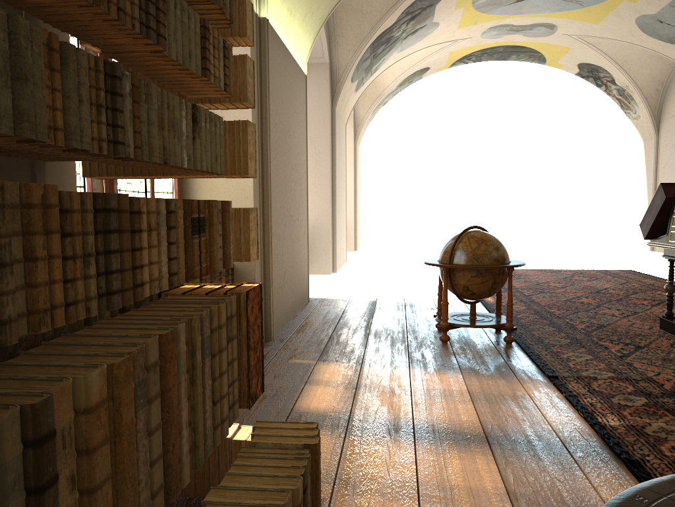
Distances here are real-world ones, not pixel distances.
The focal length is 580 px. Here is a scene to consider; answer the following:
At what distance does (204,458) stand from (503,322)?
5665mm

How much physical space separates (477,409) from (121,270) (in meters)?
3.91

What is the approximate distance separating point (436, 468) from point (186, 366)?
2.24 metres

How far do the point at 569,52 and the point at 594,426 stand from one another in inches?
779

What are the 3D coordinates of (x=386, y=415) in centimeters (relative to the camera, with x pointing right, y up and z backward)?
(40, -122, -474)

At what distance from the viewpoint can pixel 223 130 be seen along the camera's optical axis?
281 centimetres

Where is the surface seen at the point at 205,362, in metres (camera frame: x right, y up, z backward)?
(-0.51, -0.38, -2.28)

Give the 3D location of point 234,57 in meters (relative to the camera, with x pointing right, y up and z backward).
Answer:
(-0.49, 0.99, -2.78)

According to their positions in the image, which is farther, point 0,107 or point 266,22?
point 266,22

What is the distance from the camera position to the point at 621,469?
12.3 feet

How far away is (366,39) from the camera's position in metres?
14.1

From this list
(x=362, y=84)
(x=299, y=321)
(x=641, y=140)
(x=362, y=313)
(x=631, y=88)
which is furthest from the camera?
(x=641, y=140)

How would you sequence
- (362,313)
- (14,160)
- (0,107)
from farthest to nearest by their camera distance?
(362,313) > (14,160) > (0,107)

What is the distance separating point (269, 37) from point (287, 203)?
90.3 inches

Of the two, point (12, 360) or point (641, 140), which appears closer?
point (12, 360)

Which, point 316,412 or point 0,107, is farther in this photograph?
point 316,412

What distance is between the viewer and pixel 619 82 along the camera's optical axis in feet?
69.9

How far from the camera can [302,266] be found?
991 centimetres

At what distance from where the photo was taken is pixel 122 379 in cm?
156

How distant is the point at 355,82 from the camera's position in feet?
53.0

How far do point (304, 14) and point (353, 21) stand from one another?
5256mm

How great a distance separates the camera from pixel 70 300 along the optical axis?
1.34 m

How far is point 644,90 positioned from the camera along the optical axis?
20.9 metres
